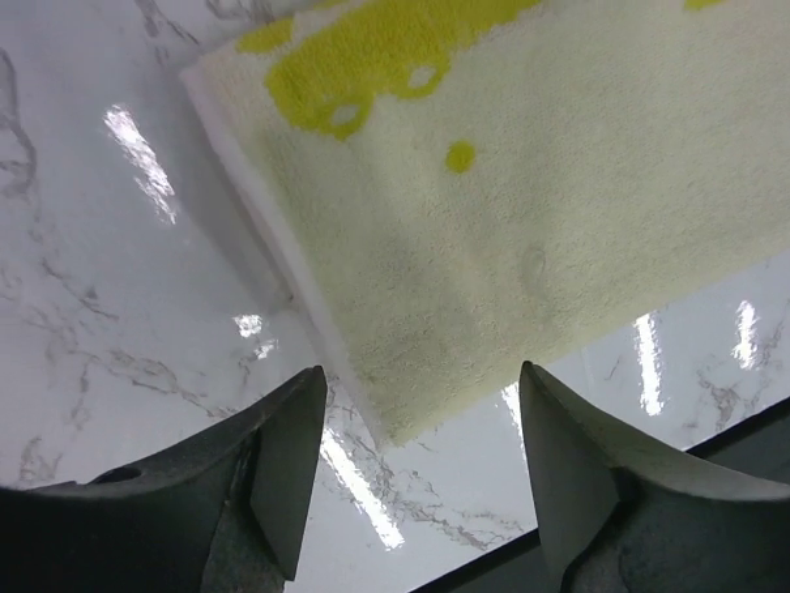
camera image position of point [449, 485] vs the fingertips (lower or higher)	lower
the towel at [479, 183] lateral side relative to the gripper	right
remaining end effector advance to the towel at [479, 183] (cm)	4.6
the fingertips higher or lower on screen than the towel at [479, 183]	lower
